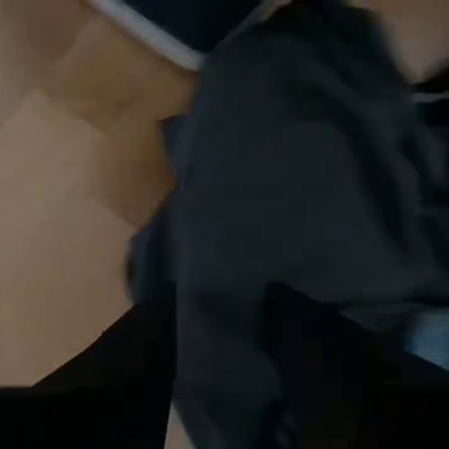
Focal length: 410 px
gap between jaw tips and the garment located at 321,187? About 8 centimeters straight-line.
